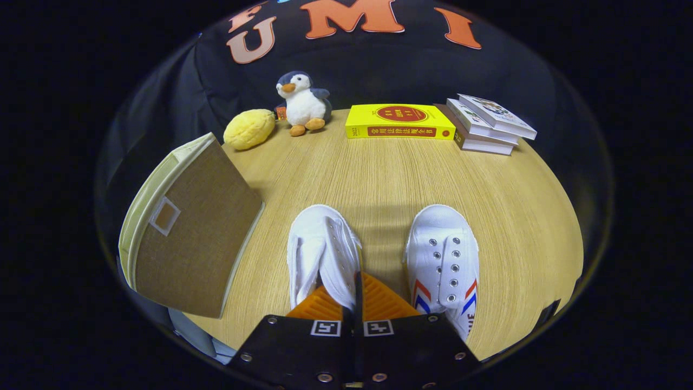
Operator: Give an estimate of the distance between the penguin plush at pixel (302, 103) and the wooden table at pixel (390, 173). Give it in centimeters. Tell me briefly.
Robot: roughly 33.1cm
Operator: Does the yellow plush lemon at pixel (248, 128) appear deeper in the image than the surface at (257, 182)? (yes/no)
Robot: yes
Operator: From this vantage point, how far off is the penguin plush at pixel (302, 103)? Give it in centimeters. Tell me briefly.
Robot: 39.8cm, roughly.
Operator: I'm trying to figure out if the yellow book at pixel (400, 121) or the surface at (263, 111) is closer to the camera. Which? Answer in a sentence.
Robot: It's the yellow book at pixel (400, 121).
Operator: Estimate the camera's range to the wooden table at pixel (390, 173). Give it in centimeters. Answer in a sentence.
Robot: I'd estimate 30.3cm.
